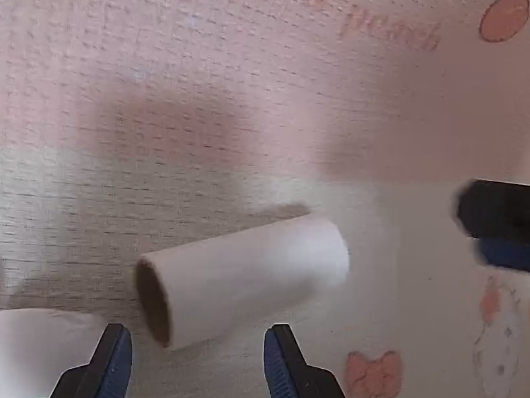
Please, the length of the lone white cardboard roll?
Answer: 10.6 cm
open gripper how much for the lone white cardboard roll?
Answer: 4.2 cm
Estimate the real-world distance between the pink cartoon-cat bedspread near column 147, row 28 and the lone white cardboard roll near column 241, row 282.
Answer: 13.7 cm
